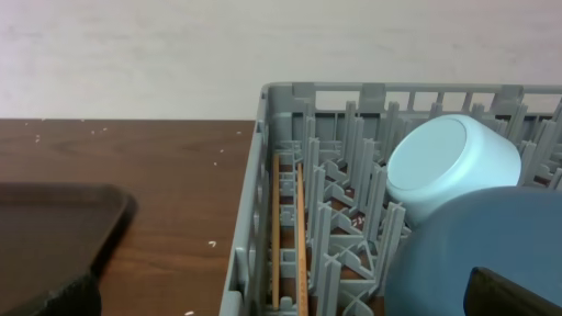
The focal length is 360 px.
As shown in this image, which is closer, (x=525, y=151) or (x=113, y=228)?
(x=113, y=228)

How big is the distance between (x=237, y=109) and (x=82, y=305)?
0.531 m

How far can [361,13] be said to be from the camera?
0.516m

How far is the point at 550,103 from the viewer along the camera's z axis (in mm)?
499

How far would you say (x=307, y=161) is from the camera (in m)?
0.385

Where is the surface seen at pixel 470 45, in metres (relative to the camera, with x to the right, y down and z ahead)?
(0.283, -0.168, 0.531)

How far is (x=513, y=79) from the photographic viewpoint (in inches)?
21.78

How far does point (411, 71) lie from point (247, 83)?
0.841 feet

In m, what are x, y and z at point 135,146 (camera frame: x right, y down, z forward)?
(-0.218, -0.017, 0.537)

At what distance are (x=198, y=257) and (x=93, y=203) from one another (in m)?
0.158

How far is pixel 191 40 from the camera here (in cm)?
54.3

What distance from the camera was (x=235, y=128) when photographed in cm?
58.9

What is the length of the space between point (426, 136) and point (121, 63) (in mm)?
469

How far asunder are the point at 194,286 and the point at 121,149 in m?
0.299

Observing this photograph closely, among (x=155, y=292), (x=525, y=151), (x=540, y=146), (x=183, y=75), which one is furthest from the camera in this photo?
(x=183, y=75)

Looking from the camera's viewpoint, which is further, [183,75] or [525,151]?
[183,75]

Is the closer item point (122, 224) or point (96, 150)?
point (122, 224)

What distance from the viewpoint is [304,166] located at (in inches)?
17.64

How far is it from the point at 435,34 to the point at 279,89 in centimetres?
25.1

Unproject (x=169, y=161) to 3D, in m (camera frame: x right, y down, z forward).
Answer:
(-0.155, 0.006, 0.498)

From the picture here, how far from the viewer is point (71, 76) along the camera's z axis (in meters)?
0.580

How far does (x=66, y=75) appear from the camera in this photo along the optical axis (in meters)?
0.579

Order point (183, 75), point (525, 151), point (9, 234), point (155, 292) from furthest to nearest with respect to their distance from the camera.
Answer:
point (183, 75) > point (525, 151) > point (9, 234) > point (155, 292)
